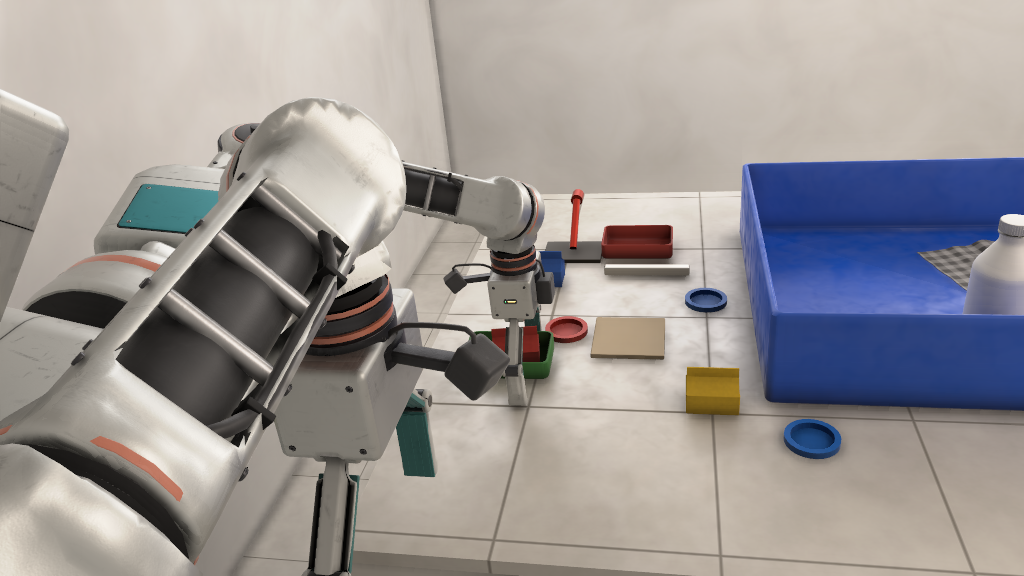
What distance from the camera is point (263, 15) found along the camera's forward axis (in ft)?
6.93

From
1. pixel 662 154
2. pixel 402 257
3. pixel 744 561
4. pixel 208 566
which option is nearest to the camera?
pixel 744 561

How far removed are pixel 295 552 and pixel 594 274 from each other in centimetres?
111.6

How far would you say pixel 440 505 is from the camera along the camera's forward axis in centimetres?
98.5

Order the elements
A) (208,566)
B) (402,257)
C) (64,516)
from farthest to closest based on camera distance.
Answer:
1. (402,257)
2. (208,566)
3. (64,516)

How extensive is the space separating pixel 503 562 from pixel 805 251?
850 mm

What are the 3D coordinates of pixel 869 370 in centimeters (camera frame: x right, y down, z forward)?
(45.9, 10.6, 104.9)

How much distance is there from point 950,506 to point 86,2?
5.181ft

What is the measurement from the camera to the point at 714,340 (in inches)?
49.15

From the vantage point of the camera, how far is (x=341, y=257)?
0.37 meters

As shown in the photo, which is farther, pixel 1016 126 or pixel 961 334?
pixel 1016 126

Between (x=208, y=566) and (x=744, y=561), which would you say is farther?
(x=208, y=566)

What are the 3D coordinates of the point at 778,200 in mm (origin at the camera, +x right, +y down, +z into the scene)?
(496, -163, 1520)

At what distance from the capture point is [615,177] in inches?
147.94

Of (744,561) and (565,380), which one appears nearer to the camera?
(744,561)

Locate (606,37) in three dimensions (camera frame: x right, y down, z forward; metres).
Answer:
(0.401, -1.062, 3.463)

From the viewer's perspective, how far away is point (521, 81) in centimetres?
361.8

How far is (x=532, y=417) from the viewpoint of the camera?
1.12 meters

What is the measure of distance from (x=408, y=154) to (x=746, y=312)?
2.19 meters

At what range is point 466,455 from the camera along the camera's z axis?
1062 millimetres

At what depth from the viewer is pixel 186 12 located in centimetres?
178.2

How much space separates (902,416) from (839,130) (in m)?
2.72

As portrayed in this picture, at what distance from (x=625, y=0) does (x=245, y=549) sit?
2544 mm
